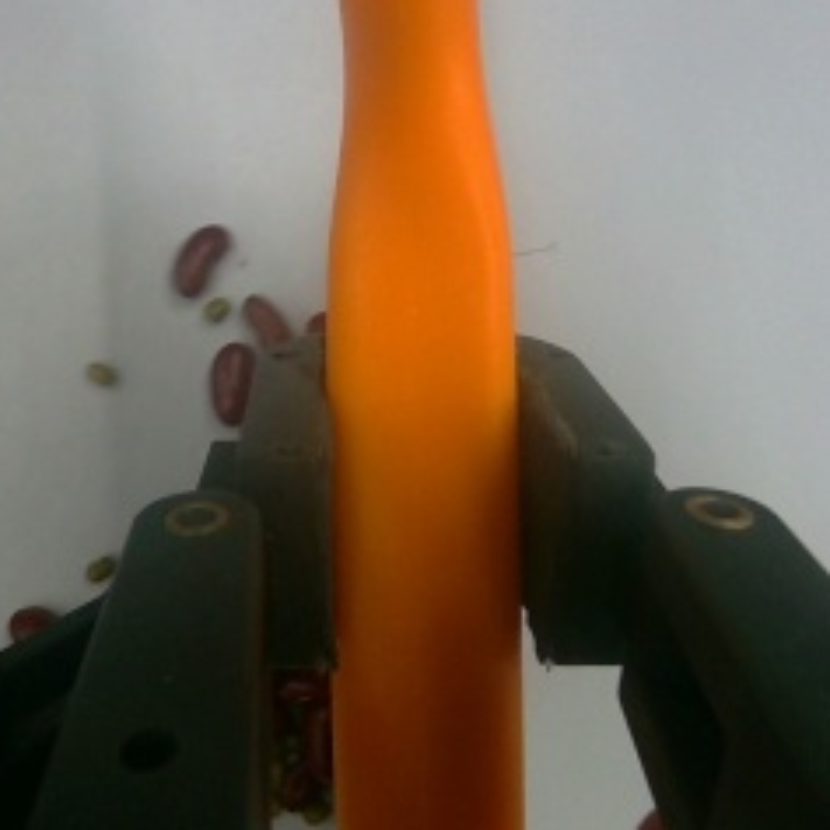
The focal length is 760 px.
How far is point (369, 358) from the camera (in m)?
0.08
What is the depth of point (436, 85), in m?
0.07
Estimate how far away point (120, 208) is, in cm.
15.1
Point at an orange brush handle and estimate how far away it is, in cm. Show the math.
Pixel: (422, 341)
Endpoints: (331, 411), (516, 408)
Apparent size = sqrt((516 - 331)^2 + (411 - 408)^2) = 185 px
Physical size: about 2.0 cm
Distance = focal length * physical size / apparent size = 760 * 2.0 / 185 = 8.2 cm
